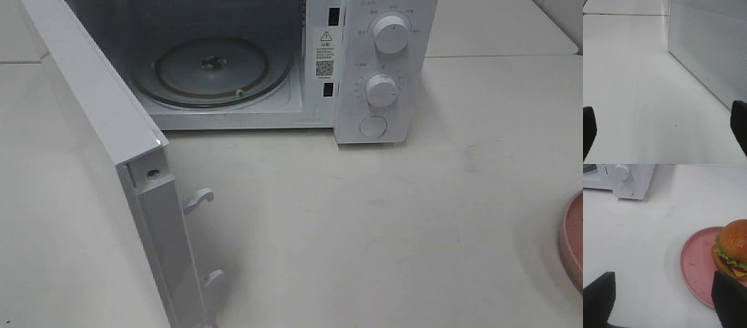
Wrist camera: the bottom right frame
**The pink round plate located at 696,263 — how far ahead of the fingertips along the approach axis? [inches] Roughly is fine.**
9in

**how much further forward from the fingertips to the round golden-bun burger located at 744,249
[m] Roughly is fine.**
0.16m

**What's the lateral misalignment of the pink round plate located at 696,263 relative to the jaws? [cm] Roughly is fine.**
8cm to the right

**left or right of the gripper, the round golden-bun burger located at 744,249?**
right

